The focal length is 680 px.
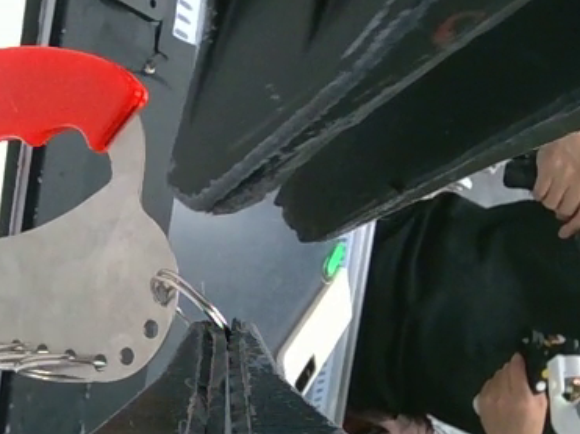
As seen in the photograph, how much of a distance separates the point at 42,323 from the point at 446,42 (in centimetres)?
12.3

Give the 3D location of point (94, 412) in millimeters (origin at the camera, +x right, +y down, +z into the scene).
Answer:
(-134, 134, 449)

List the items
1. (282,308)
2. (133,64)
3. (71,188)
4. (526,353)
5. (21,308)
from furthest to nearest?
(526,353) → (282,308) → (133,64) → (71,188) → (21,308)

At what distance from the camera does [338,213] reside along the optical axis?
0.130 m

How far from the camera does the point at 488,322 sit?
100.1cm

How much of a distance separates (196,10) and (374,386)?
70.5 cm

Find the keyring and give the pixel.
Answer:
(10, 241)

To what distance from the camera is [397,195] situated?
0.401 ft

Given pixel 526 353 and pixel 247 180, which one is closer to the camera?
pixel 247 180

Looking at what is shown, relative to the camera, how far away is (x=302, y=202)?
0.136 meters

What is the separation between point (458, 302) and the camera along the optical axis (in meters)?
1.009

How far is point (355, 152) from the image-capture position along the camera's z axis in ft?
0.420

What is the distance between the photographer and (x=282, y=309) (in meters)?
0.687

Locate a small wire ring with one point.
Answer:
[189,294]

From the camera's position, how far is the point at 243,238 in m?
0.601

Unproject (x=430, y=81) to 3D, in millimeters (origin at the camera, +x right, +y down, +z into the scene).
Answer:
(23, -23, 118)

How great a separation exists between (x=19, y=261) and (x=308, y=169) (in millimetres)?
88

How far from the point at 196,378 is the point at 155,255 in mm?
57

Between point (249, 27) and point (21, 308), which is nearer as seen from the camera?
point (249, 27)
